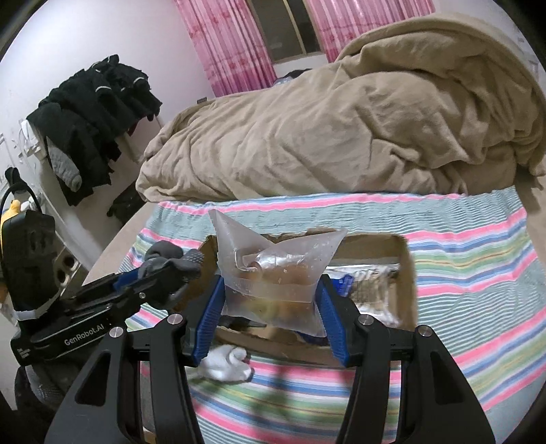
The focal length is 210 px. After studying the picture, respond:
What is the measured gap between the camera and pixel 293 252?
0.355 feet

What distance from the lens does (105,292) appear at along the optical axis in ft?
0.499

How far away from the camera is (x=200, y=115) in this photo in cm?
69.5

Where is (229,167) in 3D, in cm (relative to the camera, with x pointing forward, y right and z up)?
(46.4, -9.2, 12.9)

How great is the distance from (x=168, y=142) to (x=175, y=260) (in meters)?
0.609

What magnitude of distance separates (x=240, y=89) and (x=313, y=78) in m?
2.420

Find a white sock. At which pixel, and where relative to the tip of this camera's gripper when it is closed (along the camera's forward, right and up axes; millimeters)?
[225,362], offset (41, -45, -98)

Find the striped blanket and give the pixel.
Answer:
(478, 307)

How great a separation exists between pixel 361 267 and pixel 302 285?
134 millimetres

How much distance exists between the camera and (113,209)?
140.1cm

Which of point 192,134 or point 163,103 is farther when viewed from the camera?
point 163,103

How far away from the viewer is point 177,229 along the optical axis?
1.412 ft

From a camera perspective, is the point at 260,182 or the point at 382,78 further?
the point at 260,182

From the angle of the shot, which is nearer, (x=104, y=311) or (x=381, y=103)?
(x=104, y=311)

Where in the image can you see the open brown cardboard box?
(404, 273)

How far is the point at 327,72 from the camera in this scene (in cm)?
44.1

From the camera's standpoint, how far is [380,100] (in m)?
0.273

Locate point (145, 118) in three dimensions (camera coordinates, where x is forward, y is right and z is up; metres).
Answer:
(1.473, -1.123, 0.956)

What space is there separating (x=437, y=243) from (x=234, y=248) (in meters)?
0.276

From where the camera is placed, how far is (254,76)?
2188mm
